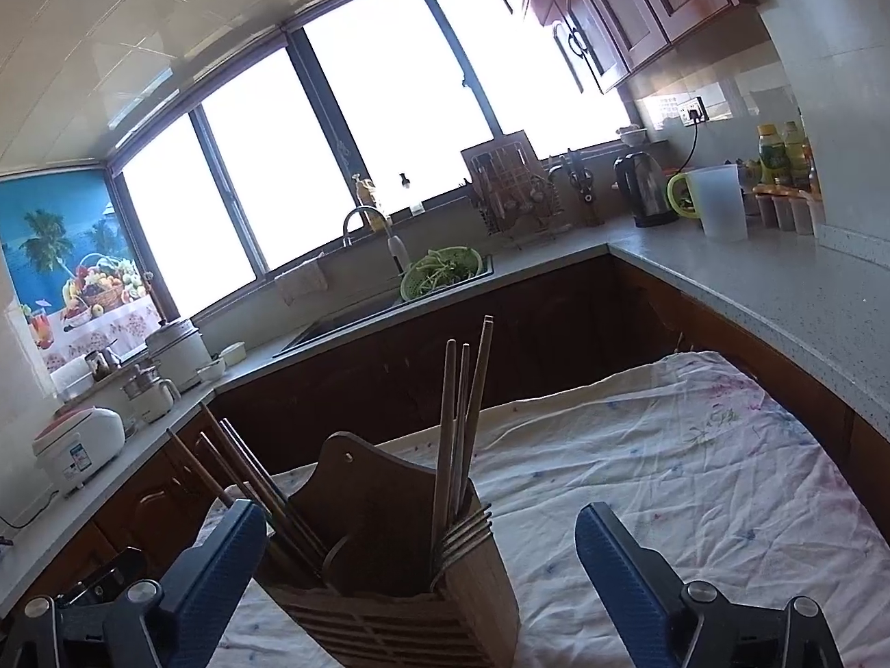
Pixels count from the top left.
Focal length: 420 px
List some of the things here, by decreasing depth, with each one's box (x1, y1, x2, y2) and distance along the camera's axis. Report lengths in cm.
white rice cooker: [146, 319, 212, 393], 162.5 cm
green colander: [400, 247, 484, 301], 141.6 cm
black electric kettle: [615, 151, 678, 227], 99.6 cm
power outlet: [678, 96, 710, 125], 98.7 cm
white rice cooker: [32, 407, 125, 494], 97.9 cm
clear plastic pitcher: [667, 164, 748, 242], 64.9 cm
wooden cutting board: [289, 432, 435, 597], 26.3 cm

